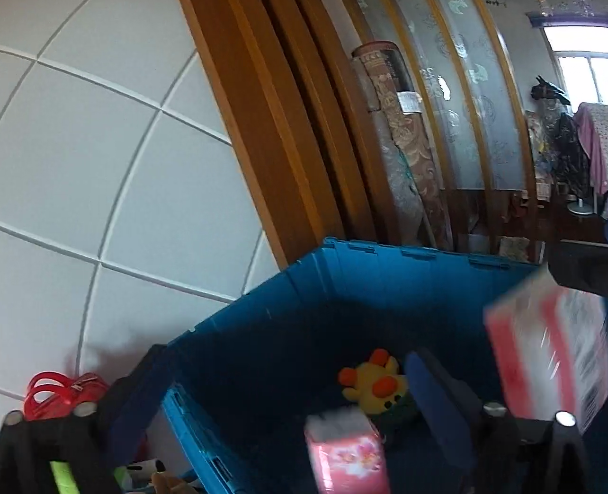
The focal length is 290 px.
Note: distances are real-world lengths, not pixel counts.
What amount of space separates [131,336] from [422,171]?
47.54 inches

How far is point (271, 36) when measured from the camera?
26.06 inches

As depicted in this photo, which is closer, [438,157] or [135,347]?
[135,347]

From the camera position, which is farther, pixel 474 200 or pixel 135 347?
pixel 474 200

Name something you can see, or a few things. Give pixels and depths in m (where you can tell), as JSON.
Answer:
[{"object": "yellow plush duck", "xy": [375, 383], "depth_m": 0.475}, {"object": "red cable coil", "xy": [61, 393]}, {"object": "blue plastic crate", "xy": [270, 324], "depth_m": 0.516}, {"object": "pink tissue pack", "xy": [352, 471]}]

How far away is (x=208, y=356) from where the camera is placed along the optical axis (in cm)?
44.4

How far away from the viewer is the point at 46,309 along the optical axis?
480mm

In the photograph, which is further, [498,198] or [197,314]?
[498,198]

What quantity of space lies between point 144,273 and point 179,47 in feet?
2.139

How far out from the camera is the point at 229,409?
0.461 m

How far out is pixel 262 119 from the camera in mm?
714

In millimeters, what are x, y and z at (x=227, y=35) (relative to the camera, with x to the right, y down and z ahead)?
(-196, -581, 622)

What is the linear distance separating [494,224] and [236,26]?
1332mm

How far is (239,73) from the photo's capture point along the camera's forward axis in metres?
0.660

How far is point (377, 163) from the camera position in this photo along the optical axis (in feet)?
3.205

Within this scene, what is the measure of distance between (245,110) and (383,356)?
25.96 inches

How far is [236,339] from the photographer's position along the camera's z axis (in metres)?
0.475

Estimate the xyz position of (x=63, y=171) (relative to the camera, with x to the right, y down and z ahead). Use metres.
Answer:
(-0.561, -0.192, 0.497)
